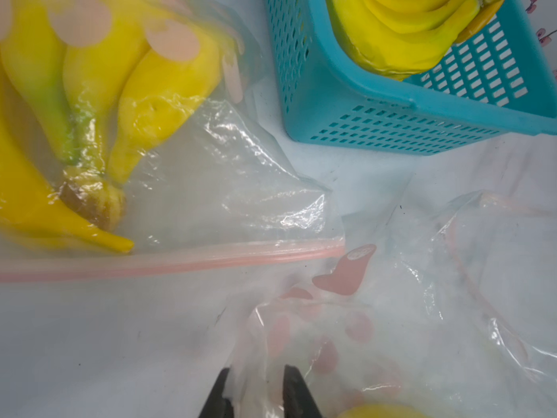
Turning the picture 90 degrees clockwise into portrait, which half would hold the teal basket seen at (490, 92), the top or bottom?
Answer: bottom
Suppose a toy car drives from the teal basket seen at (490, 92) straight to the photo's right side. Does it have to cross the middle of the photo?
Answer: no
